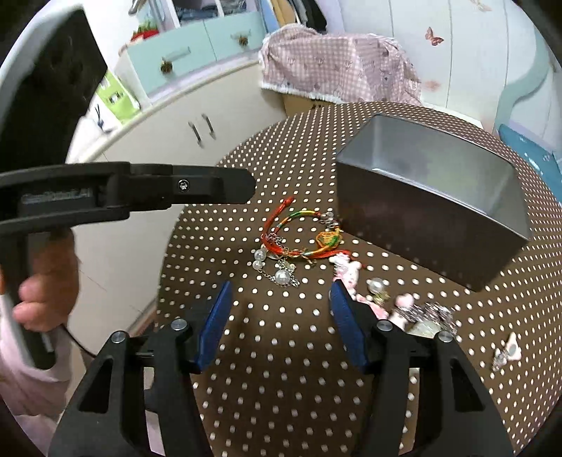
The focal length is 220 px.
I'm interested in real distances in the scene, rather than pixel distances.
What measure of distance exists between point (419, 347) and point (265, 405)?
10.1cm

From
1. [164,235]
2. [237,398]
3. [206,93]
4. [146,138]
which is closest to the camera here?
[237,398]

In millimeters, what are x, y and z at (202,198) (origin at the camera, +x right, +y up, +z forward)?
(-37, 15, 99)

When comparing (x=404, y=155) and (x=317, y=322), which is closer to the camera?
(x=317, y=322)

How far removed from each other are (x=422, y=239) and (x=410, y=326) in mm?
59

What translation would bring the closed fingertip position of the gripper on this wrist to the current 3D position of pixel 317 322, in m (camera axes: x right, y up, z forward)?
(0.023, -0.026, 0.006)

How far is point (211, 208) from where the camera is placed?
233mm

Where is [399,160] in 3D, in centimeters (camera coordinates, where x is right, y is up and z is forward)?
(11.9, 6.8, 18.7)

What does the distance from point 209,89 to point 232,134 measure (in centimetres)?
24.5

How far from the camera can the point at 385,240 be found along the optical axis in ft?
0.492

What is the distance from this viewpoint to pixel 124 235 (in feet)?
2.315

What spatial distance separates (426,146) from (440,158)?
0.057ft

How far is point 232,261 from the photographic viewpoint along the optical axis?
18.2 cm

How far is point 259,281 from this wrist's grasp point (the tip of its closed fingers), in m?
0.039

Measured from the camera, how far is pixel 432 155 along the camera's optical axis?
156mm

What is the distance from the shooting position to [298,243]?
0.180m

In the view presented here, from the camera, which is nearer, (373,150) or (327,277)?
(327,277)

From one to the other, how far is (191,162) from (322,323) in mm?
870

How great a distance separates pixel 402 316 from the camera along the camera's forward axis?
115 millimetres

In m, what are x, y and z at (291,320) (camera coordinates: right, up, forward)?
(0.007, -0.062, 0.140)

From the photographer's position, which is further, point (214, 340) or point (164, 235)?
point (164, 235)

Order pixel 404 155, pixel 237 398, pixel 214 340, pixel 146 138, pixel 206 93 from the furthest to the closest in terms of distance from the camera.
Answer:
pixel 206 93 → pixel 146 138 → pixel 404 155 → pixel 237 398 → pixel 214 340

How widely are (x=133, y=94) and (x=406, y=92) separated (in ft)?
4.594

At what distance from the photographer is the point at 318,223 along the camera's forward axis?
0.188 metres

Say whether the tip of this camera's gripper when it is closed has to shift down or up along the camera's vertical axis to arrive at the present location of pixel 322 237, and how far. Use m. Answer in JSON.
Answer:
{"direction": "up", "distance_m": 0.030}

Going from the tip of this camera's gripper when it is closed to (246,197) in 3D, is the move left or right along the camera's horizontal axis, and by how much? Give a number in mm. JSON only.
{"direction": "left", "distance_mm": 19}

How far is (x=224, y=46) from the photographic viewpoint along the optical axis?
0.731 meters
